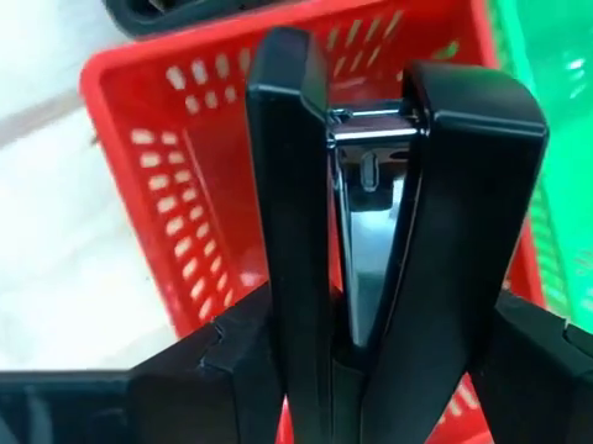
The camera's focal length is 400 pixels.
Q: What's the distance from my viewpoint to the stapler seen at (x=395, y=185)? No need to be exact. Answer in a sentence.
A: It's roughly 62mm from the lens.
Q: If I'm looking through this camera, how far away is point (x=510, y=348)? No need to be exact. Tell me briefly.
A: Looks like 69mm.
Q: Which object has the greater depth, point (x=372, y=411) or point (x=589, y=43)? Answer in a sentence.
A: I'd go with point (x=589, y=43).
